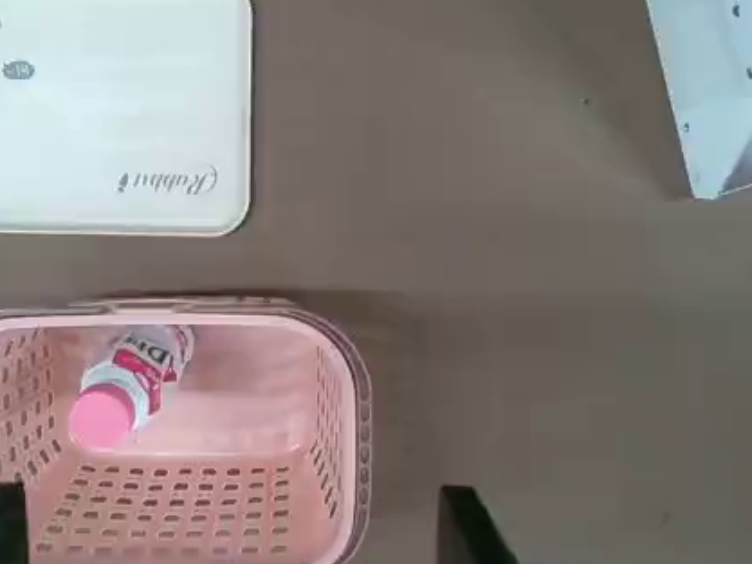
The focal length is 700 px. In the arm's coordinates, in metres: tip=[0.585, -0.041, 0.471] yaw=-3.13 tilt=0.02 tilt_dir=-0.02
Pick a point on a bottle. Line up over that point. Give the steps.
Bottle: pixel (123, 386)
Where the gripper would land: (281, 259)
Gap right in the image ≈ -0.099 m
Gap up in the image ≈ -0.062 m
Image right, in the arm's axes = (cos(yaw), sin(yaw)) = (cos(-3.13), sin(-3.13)) = (-1.000, -0.012)
Image up, in the arm's axes = (-sin(yaw), cos(yaw)) = (0.012, -1.000)
Move = gap right · image right + gap up · image up = -0.099 · (-1.000, -0.012) + (-0.062) · (0.012, -1.000) = (0.098, 0.063) m
New position = tip + move = (0.585, -0.041) + (0.098, 0.063) = (0.683, 0.022) m
Length of the move = √(0.098² + 0.063²) = 0.117 m
Lined up before moving (within 0.02 m)? 0.117 ≥ 0.02, so no
